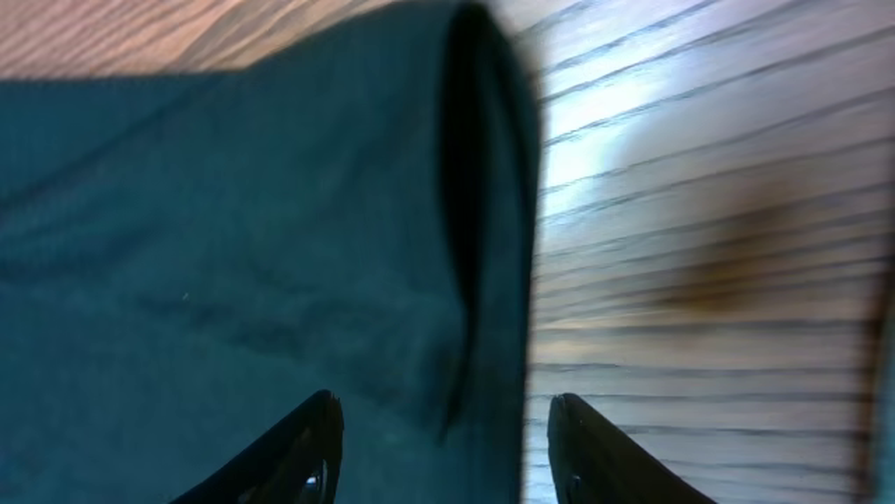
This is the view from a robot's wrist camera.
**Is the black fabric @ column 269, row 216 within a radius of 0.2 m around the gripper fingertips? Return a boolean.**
true

